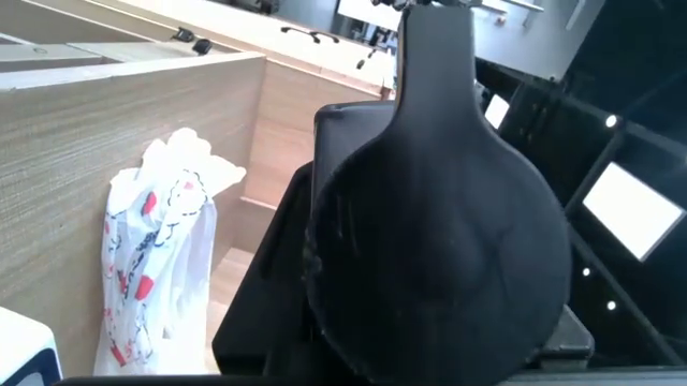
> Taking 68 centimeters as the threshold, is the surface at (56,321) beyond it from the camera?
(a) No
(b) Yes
a
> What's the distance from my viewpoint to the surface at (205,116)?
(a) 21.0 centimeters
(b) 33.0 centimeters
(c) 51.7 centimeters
c
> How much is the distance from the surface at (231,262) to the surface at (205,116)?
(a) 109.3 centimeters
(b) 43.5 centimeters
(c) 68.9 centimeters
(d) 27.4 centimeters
b
